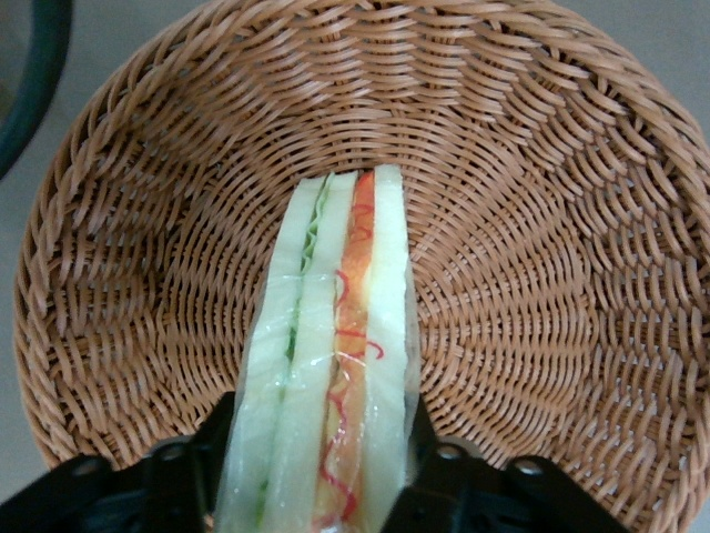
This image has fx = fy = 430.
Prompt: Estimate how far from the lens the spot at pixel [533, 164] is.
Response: 200 mm

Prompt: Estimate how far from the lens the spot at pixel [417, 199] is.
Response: 200 mm

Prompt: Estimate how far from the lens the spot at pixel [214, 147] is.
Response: 197 mm

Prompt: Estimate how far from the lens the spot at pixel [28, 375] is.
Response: 177 mm

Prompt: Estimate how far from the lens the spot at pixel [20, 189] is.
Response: 220 mm

